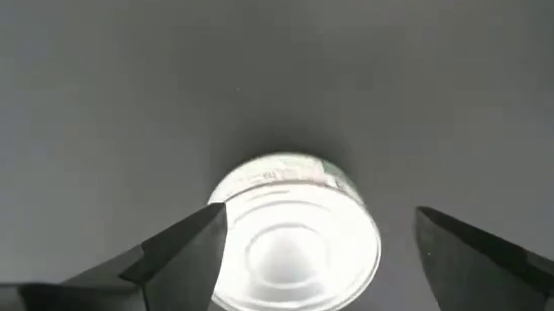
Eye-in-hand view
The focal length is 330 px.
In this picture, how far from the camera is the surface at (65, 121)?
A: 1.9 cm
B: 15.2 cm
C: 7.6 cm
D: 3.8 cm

B

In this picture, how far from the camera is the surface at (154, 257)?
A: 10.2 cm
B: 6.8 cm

B

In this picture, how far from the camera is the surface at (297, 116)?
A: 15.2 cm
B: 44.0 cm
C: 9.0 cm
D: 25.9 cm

A

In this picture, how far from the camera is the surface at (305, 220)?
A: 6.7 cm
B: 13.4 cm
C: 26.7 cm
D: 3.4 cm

B

